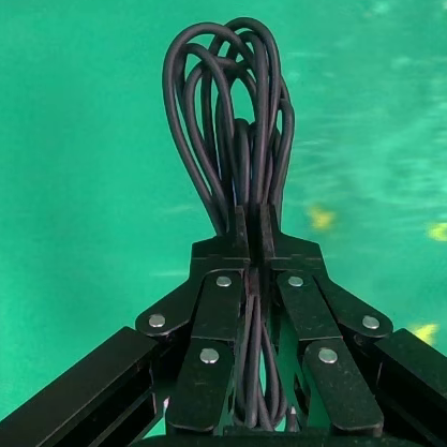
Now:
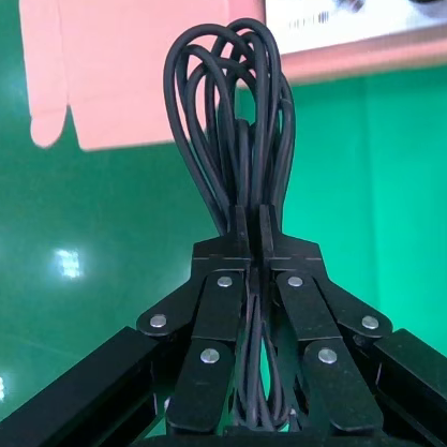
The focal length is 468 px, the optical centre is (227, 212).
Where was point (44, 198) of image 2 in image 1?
out of view
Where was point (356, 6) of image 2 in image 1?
out of view
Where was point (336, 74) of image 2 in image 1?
out of view
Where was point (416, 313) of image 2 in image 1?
[20, 191]
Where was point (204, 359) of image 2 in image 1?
on the gripper
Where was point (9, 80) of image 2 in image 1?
out of view
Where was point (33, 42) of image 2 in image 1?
out of view
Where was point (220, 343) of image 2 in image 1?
on the gripper
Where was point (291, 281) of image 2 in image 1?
on the gripper
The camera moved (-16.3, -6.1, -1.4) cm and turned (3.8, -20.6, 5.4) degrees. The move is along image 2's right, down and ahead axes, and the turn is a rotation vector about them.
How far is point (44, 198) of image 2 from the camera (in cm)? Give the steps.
Same point in image 1: out of view, so can't triangulate
Depth by eye ≈ 48.2 cm
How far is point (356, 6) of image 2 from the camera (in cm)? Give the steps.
Same point in image 1: out of view, so can't triangulate
Depth by eye ≈ 32.7 cm
